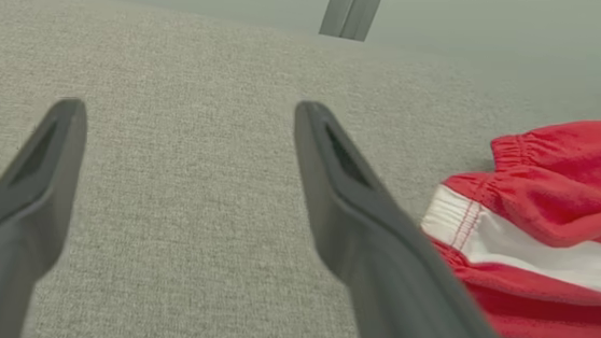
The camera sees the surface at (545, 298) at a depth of 24.5 cm.
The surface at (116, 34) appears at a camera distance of 38.4 cm.
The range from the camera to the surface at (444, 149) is 37.6 cm.
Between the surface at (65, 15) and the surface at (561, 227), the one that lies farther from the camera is the surface at (65, 15).
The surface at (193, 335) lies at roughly 21.9 cm from the camera.
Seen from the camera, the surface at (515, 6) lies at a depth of 84.5 cm.
